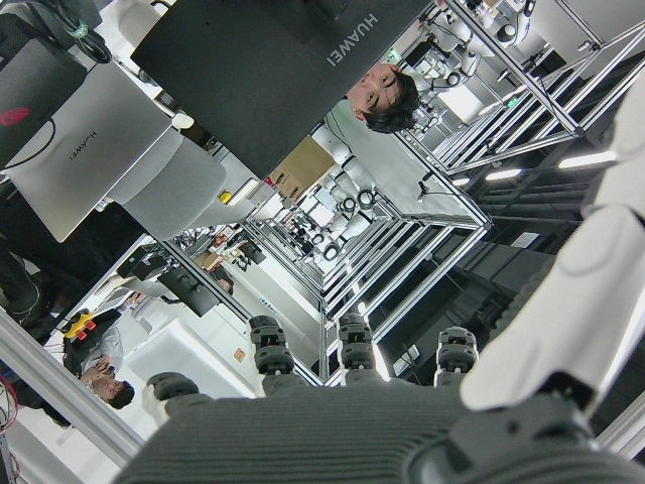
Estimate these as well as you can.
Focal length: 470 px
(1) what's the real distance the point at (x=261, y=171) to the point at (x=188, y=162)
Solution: Around 134 cm, point to point.
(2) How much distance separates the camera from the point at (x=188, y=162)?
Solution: 200 cm or so.
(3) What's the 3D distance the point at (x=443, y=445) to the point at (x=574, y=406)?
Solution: Roughly 2 cm.
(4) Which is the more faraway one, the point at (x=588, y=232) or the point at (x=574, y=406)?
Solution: The point at (x=588, y=232) is further.
